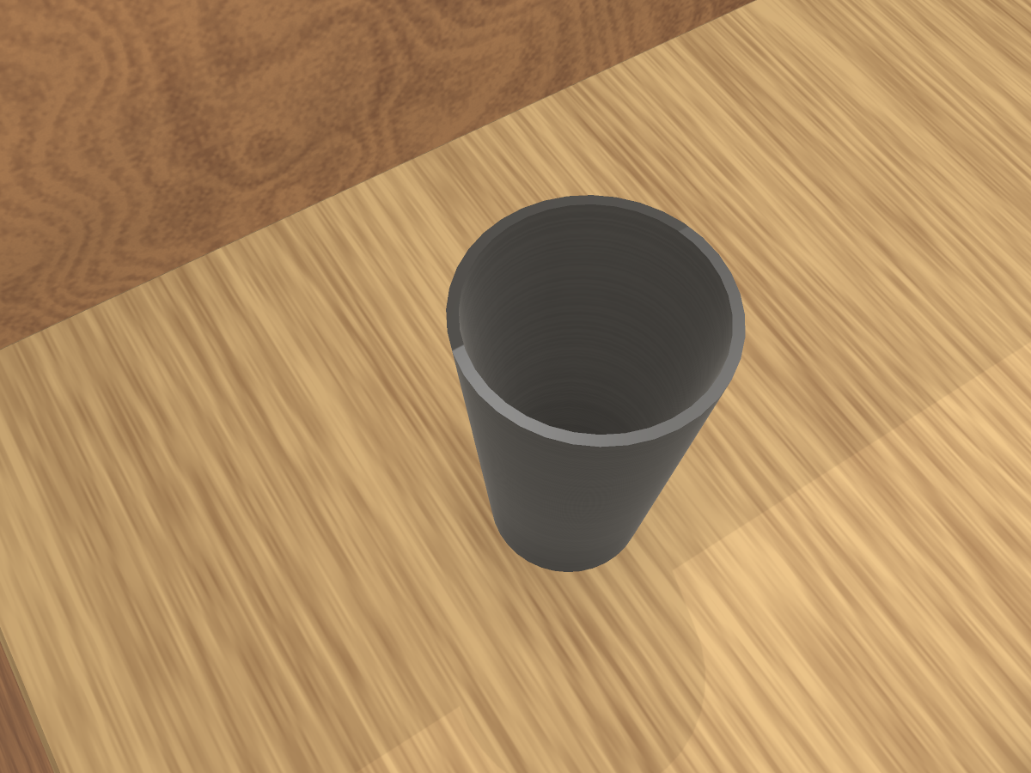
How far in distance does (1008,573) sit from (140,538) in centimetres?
28.0

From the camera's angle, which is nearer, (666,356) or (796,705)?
(666,356)

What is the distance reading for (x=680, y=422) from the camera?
9.30 inches

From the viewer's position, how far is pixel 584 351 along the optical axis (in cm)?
31.7

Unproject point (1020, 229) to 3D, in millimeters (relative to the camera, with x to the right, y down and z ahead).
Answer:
(196, -61, 409)

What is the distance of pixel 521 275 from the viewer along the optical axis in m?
0.280

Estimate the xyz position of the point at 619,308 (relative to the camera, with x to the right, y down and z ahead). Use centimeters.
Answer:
(2.9, -2.2, 29.7)

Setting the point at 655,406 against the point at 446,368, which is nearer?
the point at 655,406

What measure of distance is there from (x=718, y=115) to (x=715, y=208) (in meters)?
0.049

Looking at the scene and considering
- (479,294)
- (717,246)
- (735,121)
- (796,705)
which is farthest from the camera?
(735,121)

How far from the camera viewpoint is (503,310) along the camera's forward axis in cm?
28.6

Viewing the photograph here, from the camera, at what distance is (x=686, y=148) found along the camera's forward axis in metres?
0.426

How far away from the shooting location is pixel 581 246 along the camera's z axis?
27.9 cm

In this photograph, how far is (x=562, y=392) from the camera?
33.5 cm

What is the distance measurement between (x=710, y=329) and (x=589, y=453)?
53 mm

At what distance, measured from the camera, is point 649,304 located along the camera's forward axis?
28.9cm

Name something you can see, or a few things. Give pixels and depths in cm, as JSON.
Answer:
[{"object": "cup", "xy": [588, 361], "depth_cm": 32.1}]

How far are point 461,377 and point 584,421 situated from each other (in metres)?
0.107
